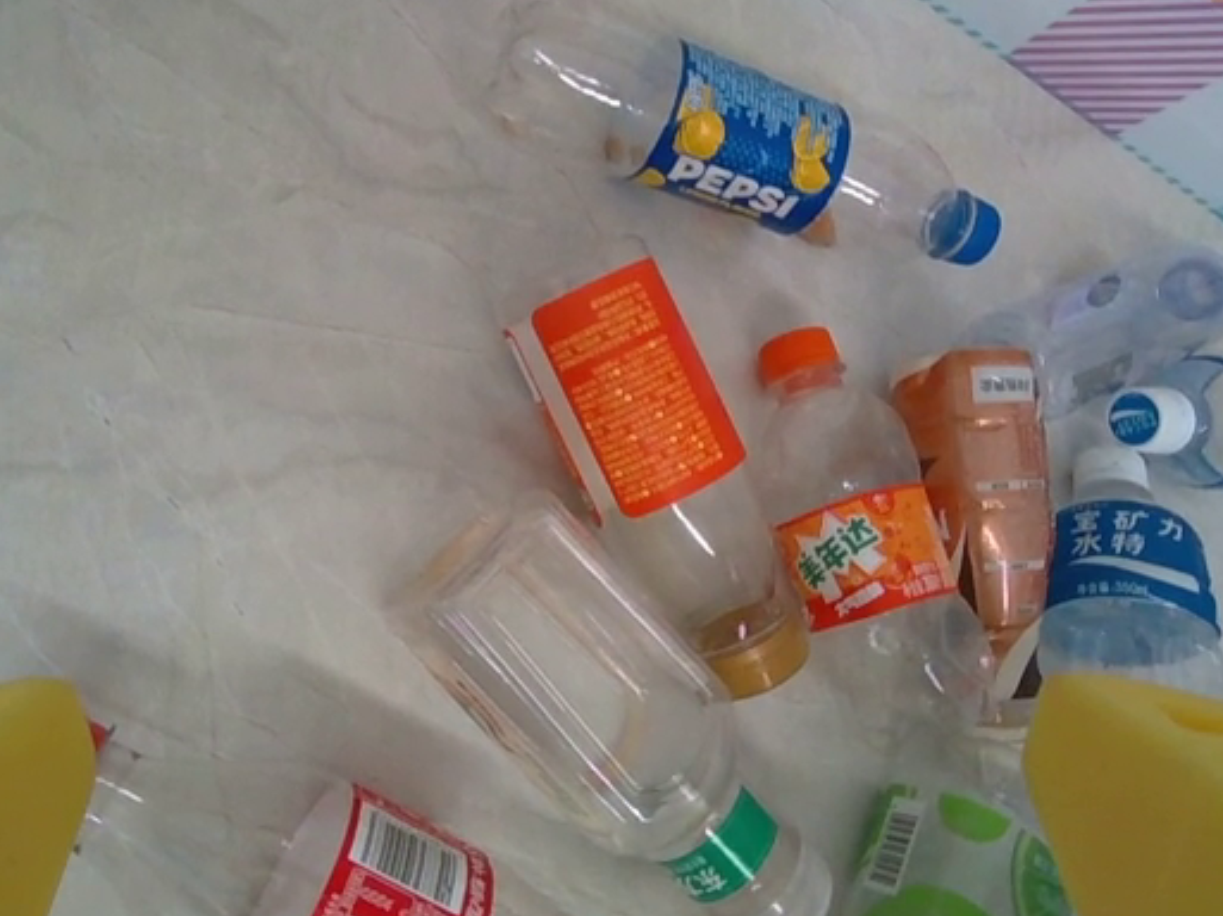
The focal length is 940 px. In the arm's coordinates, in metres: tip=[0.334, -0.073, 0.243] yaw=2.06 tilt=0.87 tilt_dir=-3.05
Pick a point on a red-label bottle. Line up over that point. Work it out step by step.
Red-label bottle: pixel (361, 871)
Going straight down, the gripper lands at: (247, 703)
Gap right in the image ≈ 0.023 m
Gap up in the image ≈ -0.040 m
Image right, in the arm's axes = (cos(yaw), sin(yaw)) = (cos(2.06), sin(2.06)) = (-0.470, 0.883)
Image up, in the arm's axes = (-sin(yaw), cos(yaw)) = (-0.883, -0.470)
Move = gap right × image right + gap up × image up = 0.023 × (-0.470, 0.883) + (-0.040) × (-0.883, -0.470) = (0.025, 0.039) m
New position = tip + move = (0.334, -0.073) + (0.025, 0.039) = (0.359, -0.034) m
Distance to move = √(0.025² + 0.039²) = 0.046 m
Lined up before moving (within 0.02 m)? 0.046 ≥ 0.02, so no
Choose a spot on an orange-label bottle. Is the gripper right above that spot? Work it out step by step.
Orange-label bottle: pixel (635, 394)
Going straight down, the gripper lands at: (247, 703)
Gap right in the image ≈ 0.103 m
Gap up in the image ≈ 0.093 m
Image right, in the arm's axes = (cos(yaw), sin(yaw)) = (cos(2.06), sin(2.06)) = (-0.470, 0.883)
Image up, in the arm's axes = (-sin(yaw), cos(yaw)) = (-0.883, -0.470)
Move = gap right × image right + gap up × image up = 0.103 × (-0.470, 0.883) + 0.093 × (-0.883, -0.470) = (-0.131, 0.047) m
New position = tip + move = (0.334, -0.073) + (-0.131, 0.047) = (0.203, -0.026) m
Distance to move = √((-0.131)² + 0.047²) = 0.139 m
Lined up (within 0.02 m)? 0.139 ≥ 0.02, so no
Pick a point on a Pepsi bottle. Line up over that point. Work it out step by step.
Pepsi bottle: pixel (742, 137)
Going straight down, the gripper lands at: (247, 703)
Gap right in the image ≈ 0.151 m
Gap up in the image ≈ 0.198 m
Image right, in the arm's axes = (cos(yaw), sin(yaw)) = (cos(2.06), sin(2.06)) = (-0.470, 0.883)
Image up, in the arm's axes = (-sin(yaw), cos(yaw)) = (-0.883, -0.470)
Move = gap right × image right + gap up × image up = 0.151 × (-0.470, 0.883) + 0.198 × (-0.883, -0.470) = (-0.246, 0.040) m
New position = tip + move = (0.334, -0.073) + (-0.246, 0.040) = (0.088, -0.033) m
Distance to move = √((-0.246)² + 0.040²) = 0.249 m
Lined up before moving (within 0.02 m)? 0.249 ≥ 0.02, so no
